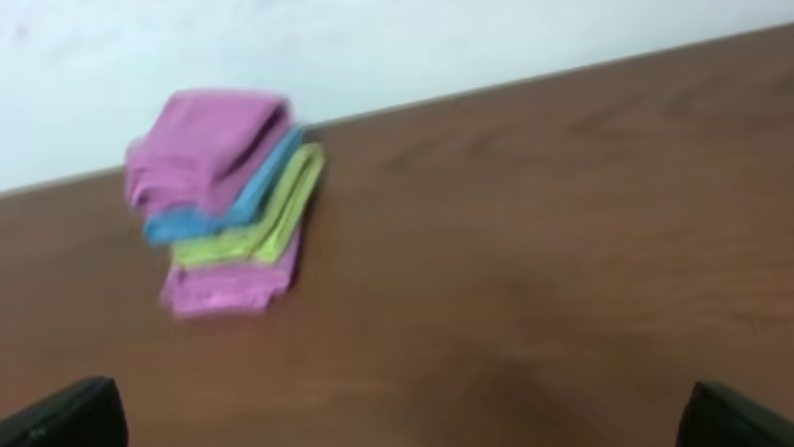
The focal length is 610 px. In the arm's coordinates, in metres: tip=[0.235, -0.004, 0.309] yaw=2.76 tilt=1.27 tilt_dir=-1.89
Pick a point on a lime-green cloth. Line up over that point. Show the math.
Lime-green cloth: pixel (256, 243)
Where the gripper would land: below the image
Gap right in the image ≈ -0.180 m
Gap up in the image ≈ 0.305 m
Image right, in the arm's axes = (cos(yaw), sin(yaw)) = (cos(2.76), sin(2.76)) = (-0.928, 0.372)
Image up, in the arm's axes = (-sin(yaw), cos(yaw)) = (-0.372, -0.928)
Move = gap right × image right + gap up × image up = -0.180 × (-0.928, 0.372) + 0.305 × (-0.372, -0.928) = (0.054, -0.350) m
New position = tip + move = (0.235, -0.004) + (0.054, -0.350) = (0.289, -0.354) m
Length of the move = √(0.054² + (-0.350)²) = 0.354 m
Lined up to begin with (within 0.02 m)? 0.354 ≥ 0.02, so no
